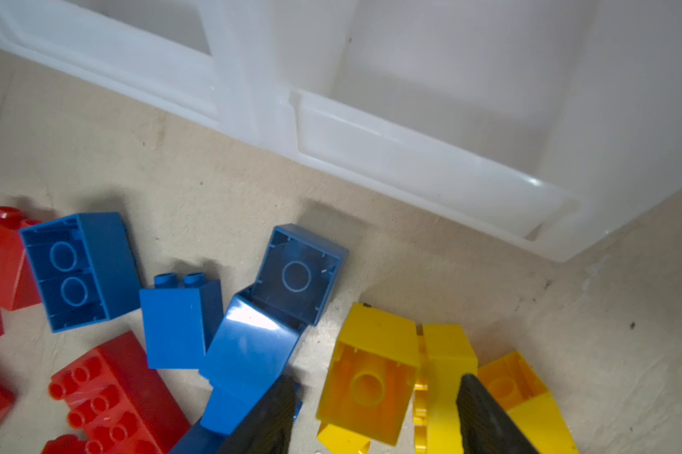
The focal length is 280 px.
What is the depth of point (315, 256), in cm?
12.4
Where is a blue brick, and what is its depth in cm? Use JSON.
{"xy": [303, 260], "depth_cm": 12.3}
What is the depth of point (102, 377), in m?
0.141
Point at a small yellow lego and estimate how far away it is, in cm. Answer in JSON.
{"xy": [369, 385], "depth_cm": 10.7}
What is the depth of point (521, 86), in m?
0.124
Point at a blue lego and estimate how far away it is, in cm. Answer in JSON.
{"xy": [81, 260], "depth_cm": 13.4}
